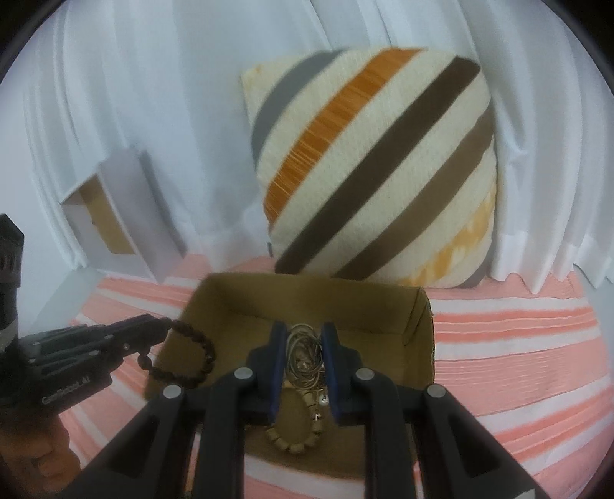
Question: Camera-to-spot at <182, 262> range?
Answer: 0.530 m

Question: Camera-to-spot at <119, 390> range?
Answer: 0.268 m

Question: Camera-to-spot at <488, 290> range?
Answer: 0.310 m

Question: Camera-to-spot at <196, 308> range?
Answer: 0.294 m

